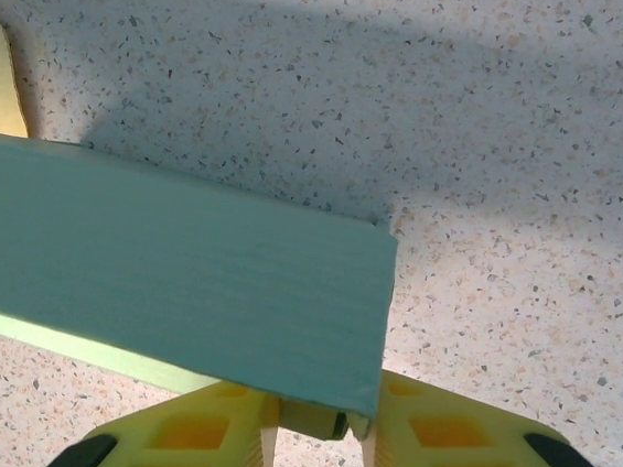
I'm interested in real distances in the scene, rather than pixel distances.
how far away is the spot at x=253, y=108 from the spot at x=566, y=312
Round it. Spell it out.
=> Six inches.
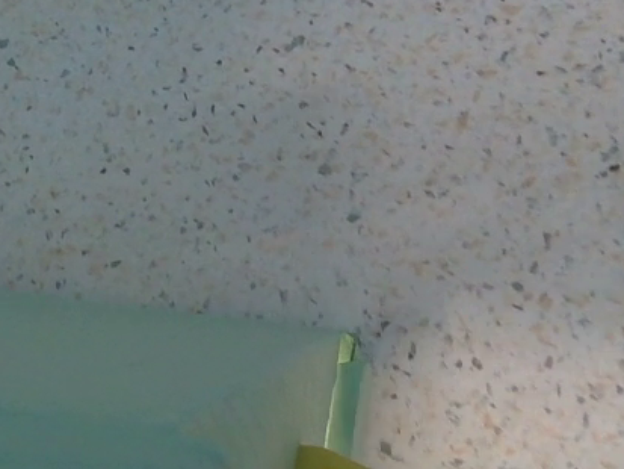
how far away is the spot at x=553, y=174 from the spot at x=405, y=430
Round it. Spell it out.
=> Three inches.
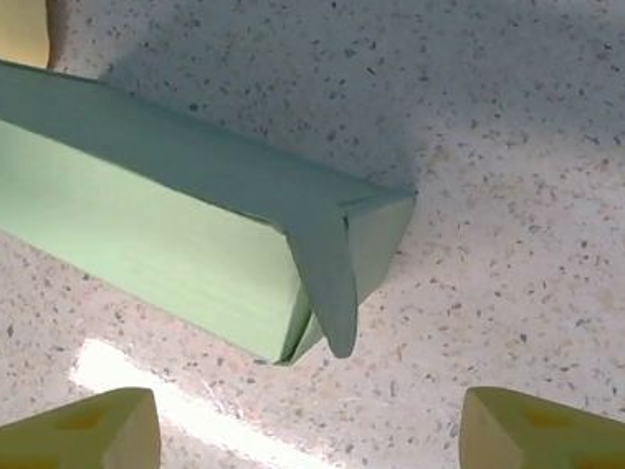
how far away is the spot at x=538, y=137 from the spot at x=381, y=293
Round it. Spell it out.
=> Three inches.
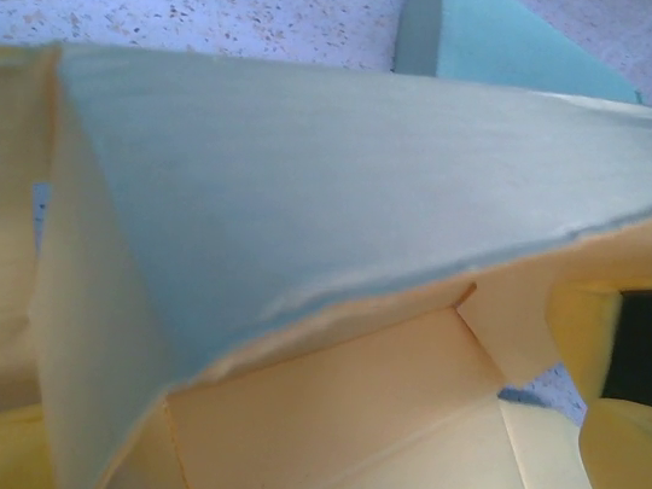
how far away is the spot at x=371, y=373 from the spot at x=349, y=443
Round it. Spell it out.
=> One inch.
